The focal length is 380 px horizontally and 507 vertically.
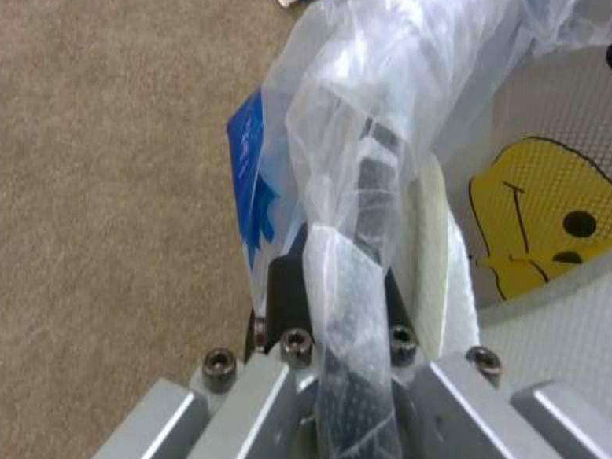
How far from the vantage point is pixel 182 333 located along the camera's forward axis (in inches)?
14.72

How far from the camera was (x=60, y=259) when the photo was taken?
0.371 metres

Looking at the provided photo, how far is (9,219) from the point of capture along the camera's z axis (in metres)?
0.373

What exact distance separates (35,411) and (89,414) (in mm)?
46

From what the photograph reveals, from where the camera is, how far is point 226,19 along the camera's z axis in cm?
51.2

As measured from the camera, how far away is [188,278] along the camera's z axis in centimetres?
39.2

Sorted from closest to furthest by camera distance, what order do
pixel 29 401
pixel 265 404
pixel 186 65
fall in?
pixel 265 404, pixel 29 401, pixel 186 65

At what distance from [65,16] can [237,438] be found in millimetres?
533

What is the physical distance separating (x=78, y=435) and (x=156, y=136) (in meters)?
0.247

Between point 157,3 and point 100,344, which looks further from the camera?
point 157,3

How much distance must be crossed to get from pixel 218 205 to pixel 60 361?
0.633 ft

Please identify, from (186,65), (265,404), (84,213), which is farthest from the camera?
(186,65)

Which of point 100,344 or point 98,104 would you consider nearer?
point 100,344

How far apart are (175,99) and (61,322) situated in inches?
8.87

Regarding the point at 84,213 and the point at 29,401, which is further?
the point at 84,213

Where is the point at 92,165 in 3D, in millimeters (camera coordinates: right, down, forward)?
(-234, -53, 409)

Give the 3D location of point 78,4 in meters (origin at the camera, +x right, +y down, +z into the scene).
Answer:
(-0.287, -0.213, 0.473)

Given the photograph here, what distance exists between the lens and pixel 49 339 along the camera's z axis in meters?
0.347

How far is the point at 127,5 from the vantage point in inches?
19.19

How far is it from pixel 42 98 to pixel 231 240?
250mm

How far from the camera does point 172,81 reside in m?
0.464

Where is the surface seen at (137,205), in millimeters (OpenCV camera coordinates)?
(-183, -19, 406)

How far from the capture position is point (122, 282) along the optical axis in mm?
377
